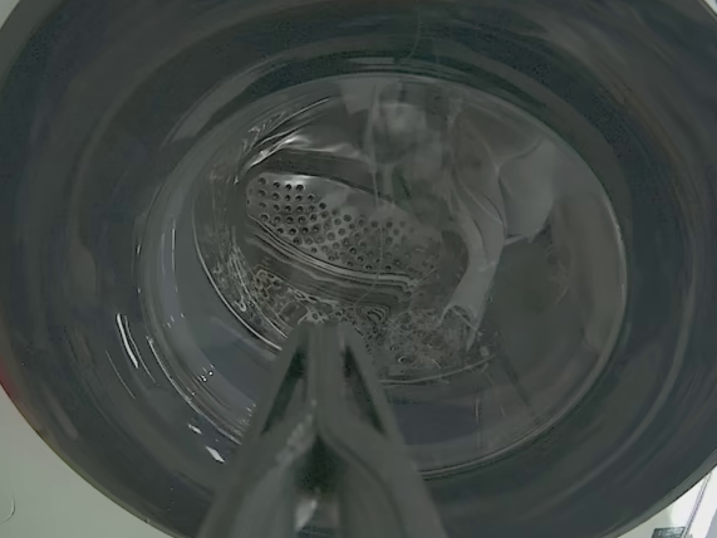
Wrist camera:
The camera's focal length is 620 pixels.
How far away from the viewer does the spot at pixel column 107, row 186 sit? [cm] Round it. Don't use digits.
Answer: thirty-three centimetres
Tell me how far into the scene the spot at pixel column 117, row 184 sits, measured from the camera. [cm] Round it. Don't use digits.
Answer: thirty-three centimetres
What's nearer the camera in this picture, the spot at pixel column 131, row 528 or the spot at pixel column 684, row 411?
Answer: the spot at pixel column 684, row 411
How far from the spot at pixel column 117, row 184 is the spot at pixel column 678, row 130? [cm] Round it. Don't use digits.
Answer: twenty-seven centimetres
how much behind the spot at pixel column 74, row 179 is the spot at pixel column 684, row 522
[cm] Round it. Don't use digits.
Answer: eleven centimetres
